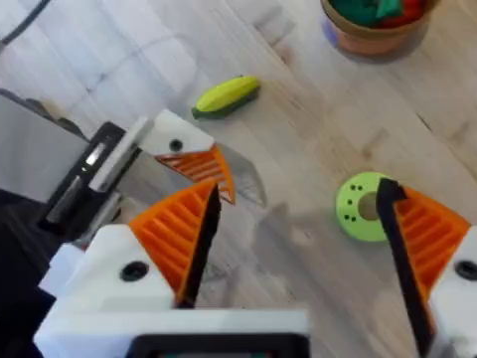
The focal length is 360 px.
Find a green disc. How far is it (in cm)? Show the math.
Location: (355, 204)
Endpoints: (360, 239), (363, 173)
Apparent size = √((363 - 360)² + (239 - 173)²) = 66 px
Physical size ≈ 8.2 cm
Distance = focal length · physical size / apparent size = 360 · 8.2 / 66 = 44.7 cm
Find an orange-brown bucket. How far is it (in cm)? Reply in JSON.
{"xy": [366, 41], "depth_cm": 41.1}
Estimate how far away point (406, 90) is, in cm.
47.5
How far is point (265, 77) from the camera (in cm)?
48.3
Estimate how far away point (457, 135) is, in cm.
46.8
